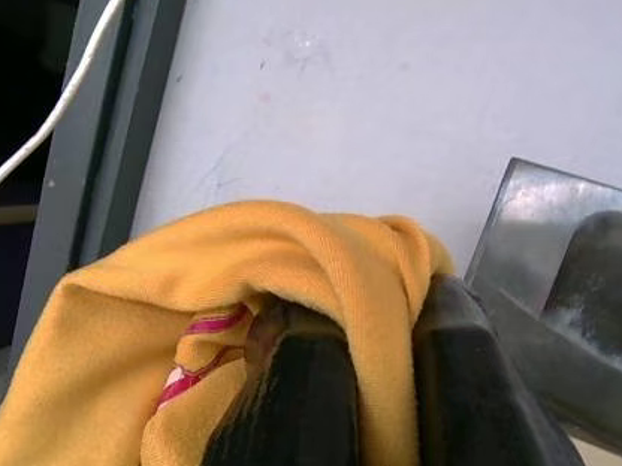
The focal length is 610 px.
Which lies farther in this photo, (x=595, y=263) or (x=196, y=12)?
(x=196, y=12)

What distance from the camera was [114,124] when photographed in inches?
25.48

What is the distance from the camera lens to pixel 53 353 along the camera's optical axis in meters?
0.10

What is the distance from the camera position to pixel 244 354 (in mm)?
98

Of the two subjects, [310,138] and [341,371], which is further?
[310,138]

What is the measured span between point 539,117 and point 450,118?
3.24 inches

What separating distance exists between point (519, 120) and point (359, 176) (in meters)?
0.17

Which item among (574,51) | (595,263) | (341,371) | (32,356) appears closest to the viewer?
(341,371)

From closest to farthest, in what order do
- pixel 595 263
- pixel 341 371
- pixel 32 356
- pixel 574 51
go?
1. pixel 341 371
2. pixel 32 356
3. pixel 595 263
4. pixel 574 51

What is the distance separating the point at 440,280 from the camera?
0.280ft

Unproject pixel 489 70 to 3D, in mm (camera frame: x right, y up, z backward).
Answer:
(172, 155, -581)

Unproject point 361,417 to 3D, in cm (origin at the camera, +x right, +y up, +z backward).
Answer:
(0.5, -2.0, -6.3)

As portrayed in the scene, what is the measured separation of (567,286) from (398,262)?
0.38 metres

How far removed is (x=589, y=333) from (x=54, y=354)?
40.4cm

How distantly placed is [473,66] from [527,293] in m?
0.26

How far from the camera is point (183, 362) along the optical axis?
0.10 metres

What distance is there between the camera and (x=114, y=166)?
2.145 feet

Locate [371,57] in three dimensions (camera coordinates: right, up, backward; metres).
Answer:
(0.062, 0.177, -0.617)

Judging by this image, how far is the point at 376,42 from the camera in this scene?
0.61 m

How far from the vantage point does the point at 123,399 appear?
0.10 m

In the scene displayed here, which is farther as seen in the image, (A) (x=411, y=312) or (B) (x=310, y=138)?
(B) (x=310, y=138)

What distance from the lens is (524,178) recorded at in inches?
17.32
